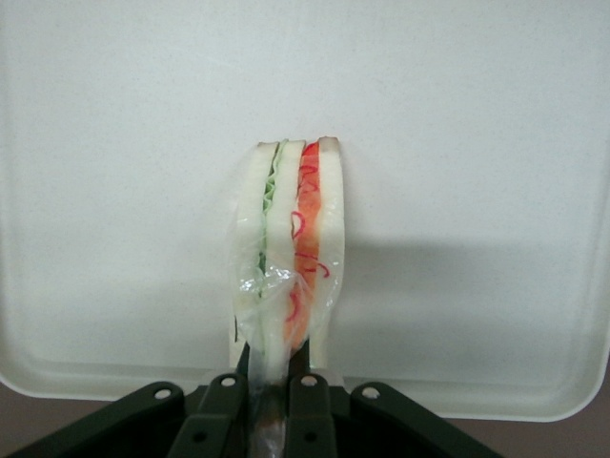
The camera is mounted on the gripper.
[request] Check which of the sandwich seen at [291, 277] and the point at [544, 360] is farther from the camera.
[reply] The point at [544, 360]
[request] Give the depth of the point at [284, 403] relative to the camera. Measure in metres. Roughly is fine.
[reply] Approximately 0.13m
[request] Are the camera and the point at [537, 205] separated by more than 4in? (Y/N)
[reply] Y
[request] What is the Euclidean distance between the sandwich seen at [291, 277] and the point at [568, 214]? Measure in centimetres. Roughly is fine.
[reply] Approximately 18cm
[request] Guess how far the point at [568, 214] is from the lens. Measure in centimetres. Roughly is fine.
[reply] Approximately 22cm
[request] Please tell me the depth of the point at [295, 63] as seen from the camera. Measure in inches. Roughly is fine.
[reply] Approximately 8in
